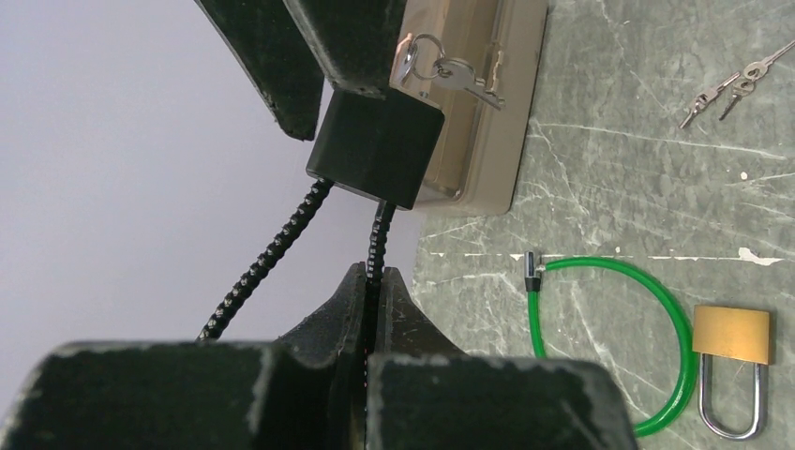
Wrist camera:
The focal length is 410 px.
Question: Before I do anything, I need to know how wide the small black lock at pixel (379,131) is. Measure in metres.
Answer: 0.032 m

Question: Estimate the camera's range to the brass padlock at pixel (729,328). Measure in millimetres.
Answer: 363 mm

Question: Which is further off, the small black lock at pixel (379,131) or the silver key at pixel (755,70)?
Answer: the silver key

